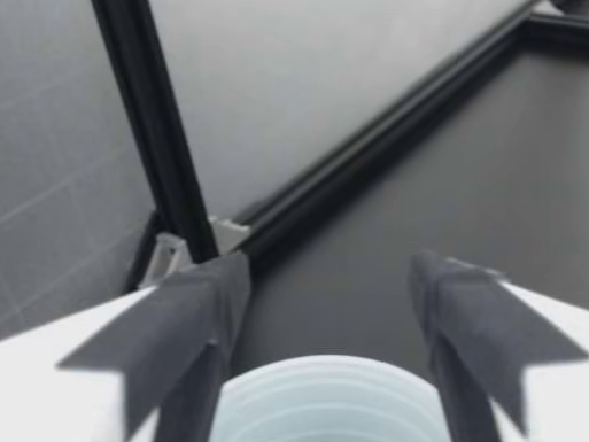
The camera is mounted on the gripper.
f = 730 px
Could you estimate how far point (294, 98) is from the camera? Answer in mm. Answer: 474 mm
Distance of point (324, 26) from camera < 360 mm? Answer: no
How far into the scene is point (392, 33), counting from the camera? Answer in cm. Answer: 54 cm
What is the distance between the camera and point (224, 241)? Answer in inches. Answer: 17 in
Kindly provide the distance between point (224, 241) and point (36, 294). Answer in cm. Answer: 11 cm
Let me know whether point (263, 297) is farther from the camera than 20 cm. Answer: yes
